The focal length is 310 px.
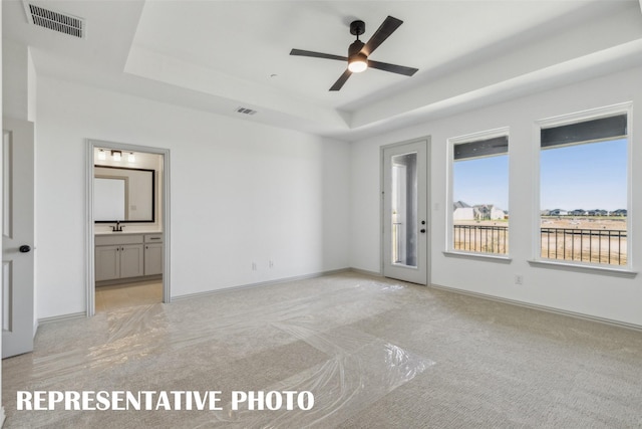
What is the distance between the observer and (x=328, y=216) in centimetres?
618

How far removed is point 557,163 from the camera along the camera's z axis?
3941 mm

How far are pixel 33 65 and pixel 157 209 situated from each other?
3.20 metres

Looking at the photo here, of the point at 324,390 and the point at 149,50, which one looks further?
the point at 149,50

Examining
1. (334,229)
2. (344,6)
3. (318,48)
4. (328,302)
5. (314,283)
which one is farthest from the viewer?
(334,229)

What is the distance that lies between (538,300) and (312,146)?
426 cm

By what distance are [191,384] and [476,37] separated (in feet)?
13.6

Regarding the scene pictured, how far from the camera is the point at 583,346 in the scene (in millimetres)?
2898

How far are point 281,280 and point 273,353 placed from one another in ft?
8.82

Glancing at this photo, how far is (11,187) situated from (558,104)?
5.80m

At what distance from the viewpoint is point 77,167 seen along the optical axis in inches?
143

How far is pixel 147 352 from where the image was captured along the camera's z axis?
9.09 feet

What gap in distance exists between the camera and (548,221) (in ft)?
13.2

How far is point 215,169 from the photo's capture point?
184 inches

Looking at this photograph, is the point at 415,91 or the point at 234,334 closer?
the point at 234,334

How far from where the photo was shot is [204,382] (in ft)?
7.54

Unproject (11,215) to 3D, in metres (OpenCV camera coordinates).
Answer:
(-2.69, 0.01, 2.70)

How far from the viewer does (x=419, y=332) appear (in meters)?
3.24

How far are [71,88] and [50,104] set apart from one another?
11.5 inches

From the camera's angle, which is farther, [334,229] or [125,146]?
[334,229]

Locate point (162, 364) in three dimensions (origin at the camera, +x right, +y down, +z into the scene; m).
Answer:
(-1.31, 1.23, 2.56)

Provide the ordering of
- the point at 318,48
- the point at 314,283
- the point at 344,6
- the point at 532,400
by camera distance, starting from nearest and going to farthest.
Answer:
the point at 532,400 < the point at 344,6 < the point at 318,48 < the point at 314,283

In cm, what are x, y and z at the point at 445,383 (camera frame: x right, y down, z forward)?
(92, 124, 229)
